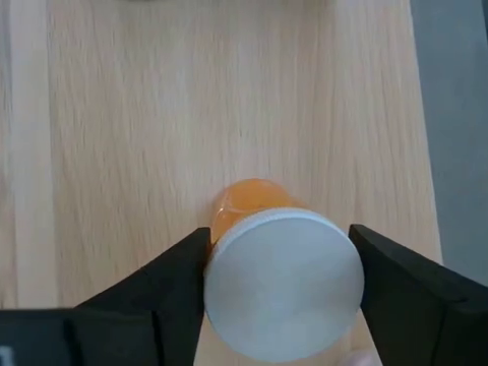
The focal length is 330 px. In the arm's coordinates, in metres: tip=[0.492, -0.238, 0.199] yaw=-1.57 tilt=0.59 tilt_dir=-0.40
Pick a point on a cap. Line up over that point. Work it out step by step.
Cap: at (284, 290)
Where the gripper would land: (277, 242)
Gap right in the picture ≈ -0.006 m, ignoring height (the point only appears right of the landing spot because of the viewpoint)
Gap up in the picture ≈ -0.013 m
Picture right, in the arm's axes = (cos(yaw), sin(yaw)) = (cos(-1.57), sin(-1.57)) = (0.001, -1.000)
Picture up, in the arm's axes = (-sin(yaw), cos(yaw)) = (1.000, 0.001)
Move = gap right · picture right + gap up · picture up = -0.006 · (0.001, -1.000) + (-0.013) · (1.000, 0.001) = (-0.013, 0.006) m
New position = tip + move = (0.492, -0.238) + (-0.013, 0.006) = (0.479, -0.232) m
Length of the move = √((-0.013)² + 0.006²) = 0.014 m
Lined up before the move (within 0.02 m)? 0.014 < 0.02, so yes
